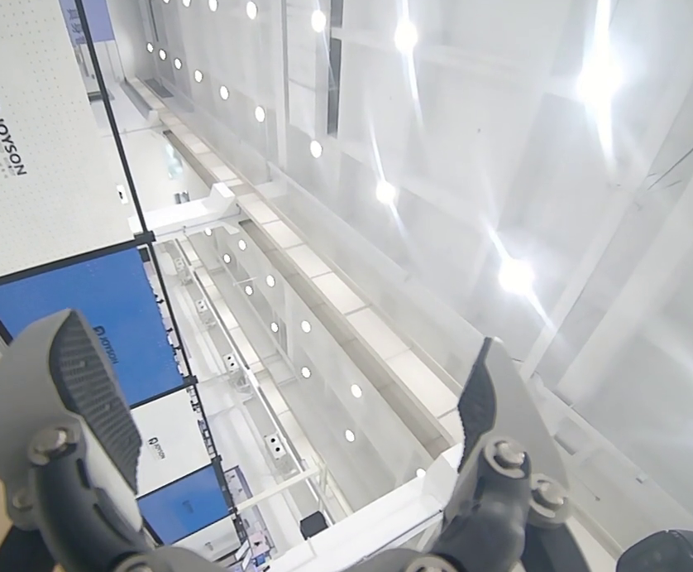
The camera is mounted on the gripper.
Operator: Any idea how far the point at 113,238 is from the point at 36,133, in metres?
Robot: Approximately 0.70 m
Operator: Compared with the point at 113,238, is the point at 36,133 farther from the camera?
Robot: No
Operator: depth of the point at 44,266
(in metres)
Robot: Approximately 2.15 m
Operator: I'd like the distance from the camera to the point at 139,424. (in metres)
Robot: Approximately 3.25 m
